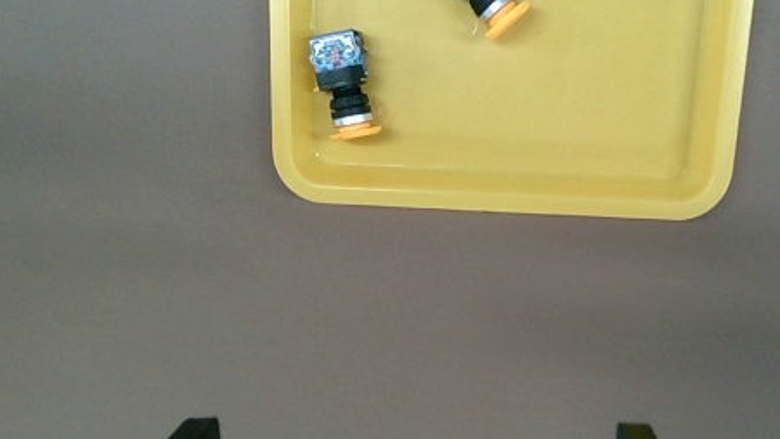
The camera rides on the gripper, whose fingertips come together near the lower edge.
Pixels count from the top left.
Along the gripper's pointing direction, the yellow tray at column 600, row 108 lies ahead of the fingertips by 35.1 centimetres.
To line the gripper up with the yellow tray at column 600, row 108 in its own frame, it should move 11.3 centimetres to the right and 8.3 centimetres up.
